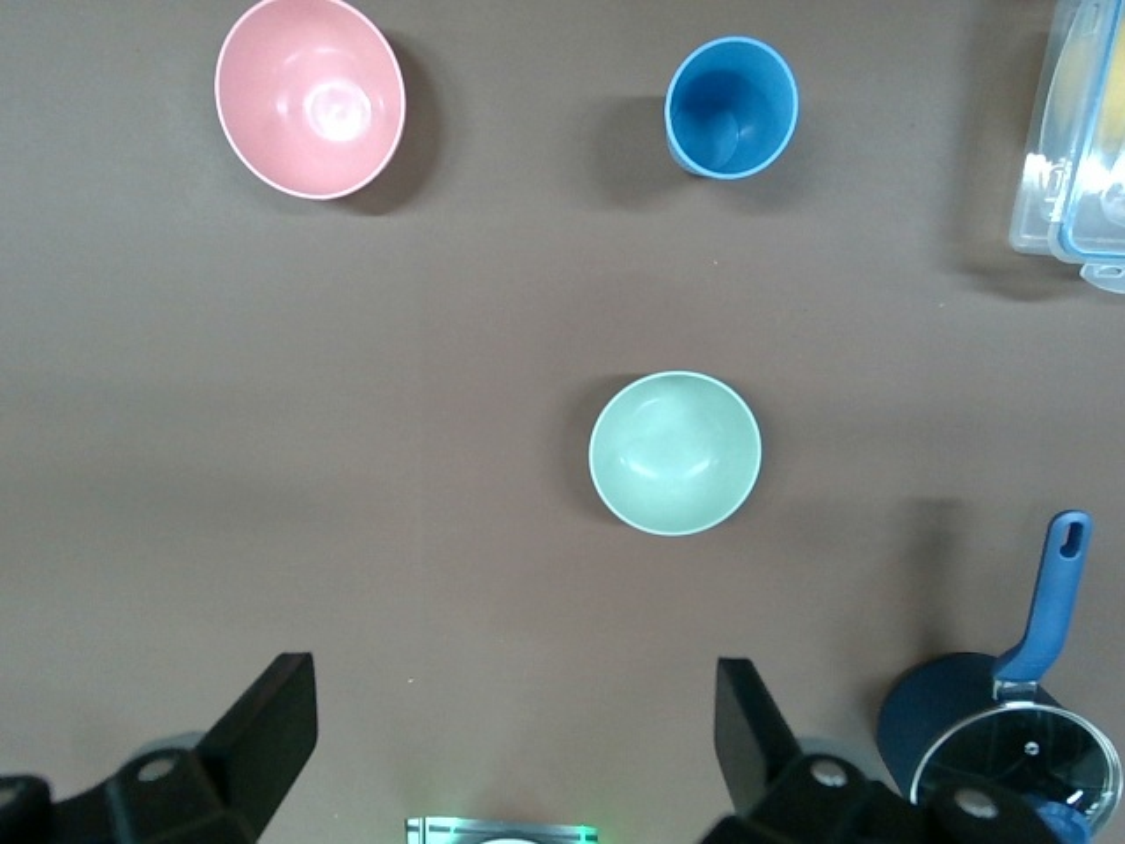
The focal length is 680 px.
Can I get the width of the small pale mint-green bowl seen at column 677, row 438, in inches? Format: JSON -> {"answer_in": 5.4}
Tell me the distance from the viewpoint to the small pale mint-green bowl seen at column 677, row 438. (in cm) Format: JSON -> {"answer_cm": 57.9}
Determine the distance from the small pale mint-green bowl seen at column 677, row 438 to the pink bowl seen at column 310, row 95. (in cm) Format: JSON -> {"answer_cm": 39.7}
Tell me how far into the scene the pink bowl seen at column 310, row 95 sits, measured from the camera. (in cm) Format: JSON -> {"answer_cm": 51.7}
